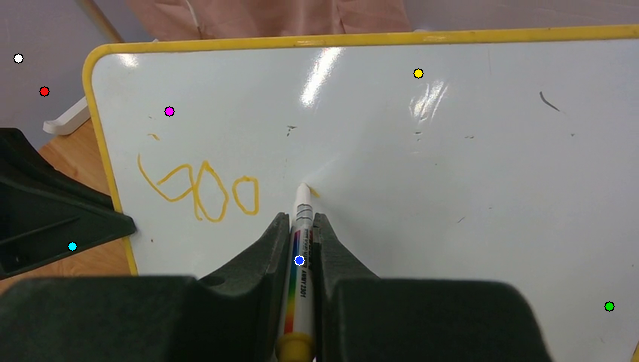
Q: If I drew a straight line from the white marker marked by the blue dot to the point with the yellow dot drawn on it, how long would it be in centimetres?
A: approx. 11.2 cm
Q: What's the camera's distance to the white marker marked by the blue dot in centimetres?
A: approx. 10.6 cm
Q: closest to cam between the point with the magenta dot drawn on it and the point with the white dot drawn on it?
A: the point with the magenta dot drawn on it
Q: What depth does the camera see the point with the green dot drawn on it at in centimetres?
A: approx. 17.8 cm
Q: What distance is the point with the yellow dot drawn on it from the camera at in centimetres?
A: approx. 16.1 cm
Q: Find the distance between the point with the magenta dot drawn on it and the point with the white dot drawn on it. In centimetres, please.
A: approx. 49.3 cm
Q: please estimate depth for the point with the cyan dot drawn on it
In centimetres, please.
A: approx. 22.6 cm
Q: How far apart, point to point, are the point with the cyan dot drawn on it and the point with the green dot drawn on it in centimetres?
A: approx. 33.9 cm
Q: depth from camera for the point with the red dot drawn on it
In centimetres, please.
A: approx. 53.5 cm
